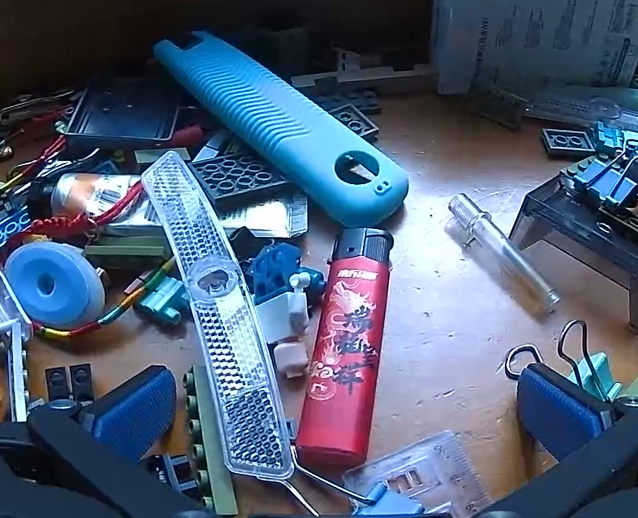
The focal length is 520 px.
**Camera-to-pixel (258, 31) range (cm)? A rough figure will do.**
25 centimetres from the camera.

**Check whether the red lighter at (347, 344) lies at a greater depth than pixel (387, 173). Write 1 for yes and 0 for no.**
0

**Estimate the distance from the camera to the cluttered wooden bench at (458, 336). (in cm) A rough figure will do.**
Close to 17 centimetres.

